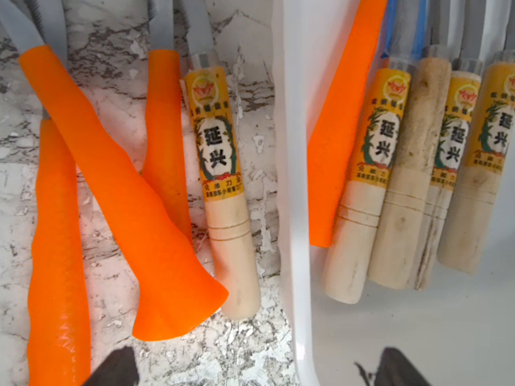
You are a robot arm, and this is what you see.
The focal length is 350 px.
[request] With respect to the pale wood handle at (392, 259), what is the relative position of the orange handle at (333, 134) along the camera's left/right, up/down and forward/back axes? Measure in m.
[reply] 0.034 m left, 0.066 m up, 0.002 m back.
[request] which way does the orange-handled sickle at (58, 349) move in the image to get to the orange handle at (333, 134), up or down?
[reply] Up.
[request] Moving the pale wood handle at (392, 259) horizontally to reach the orange-handled sickle: right or left?
[reply] Left.
